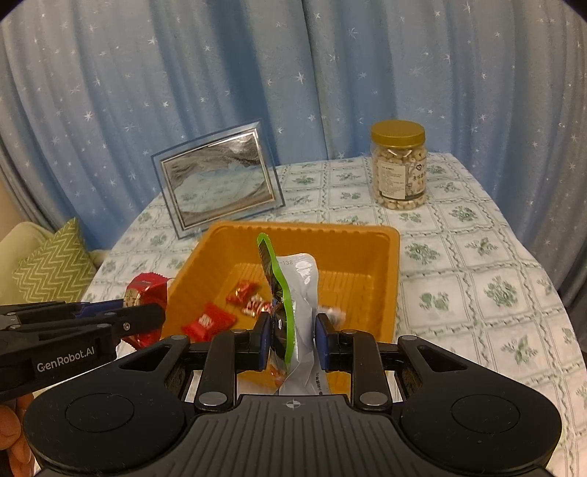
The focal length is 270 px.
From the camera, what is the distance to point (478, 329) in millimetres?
263

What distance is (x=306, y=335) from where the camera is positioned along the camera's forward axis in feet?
0.398

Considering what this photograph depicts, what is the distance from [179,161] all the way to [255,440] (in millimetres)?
499

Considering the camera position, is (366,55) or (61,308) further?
(366,55)

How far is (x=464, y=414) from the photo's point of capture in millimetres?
45

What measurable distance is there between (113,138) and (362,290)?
86.0 cm

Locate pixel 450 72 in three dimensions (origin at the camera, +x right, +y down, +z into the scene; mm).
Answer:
(367, -421, 455)

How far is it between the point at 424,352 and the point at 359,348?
0.022m

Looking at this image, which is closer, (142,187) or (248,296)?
(248,296)

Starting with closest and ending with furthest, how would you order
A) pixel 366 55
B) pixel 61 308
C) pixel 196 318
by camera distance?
pixel 61 308 < pixel 196 318 < pixel 366 55

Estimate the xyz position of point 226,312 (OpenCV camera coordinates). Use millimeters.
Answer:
(-88, 78, 355)

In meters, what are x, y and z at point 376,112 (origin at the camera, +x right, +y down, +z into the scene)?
(0.217, -0.367, 0.624)

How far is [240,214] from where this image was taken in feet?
1.659

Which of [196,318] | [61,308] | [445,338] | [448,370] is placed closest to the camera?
[448,370]

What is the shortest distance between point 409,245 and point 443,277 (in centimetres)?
7.7

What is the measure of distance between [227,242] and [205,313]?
0.383ft

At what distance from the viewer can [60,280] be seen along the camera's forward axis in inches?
28.23

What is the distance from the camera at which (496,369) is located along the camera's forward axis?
22.1 cm

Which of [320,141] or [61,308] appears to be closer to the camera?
[61,308]

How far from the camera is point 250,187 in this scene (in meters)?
0.493

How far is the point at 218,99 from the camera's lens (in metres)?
0.621

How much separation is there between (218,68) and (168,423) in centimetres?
73.9

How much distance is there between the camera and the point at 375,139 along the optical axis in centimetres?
40.9
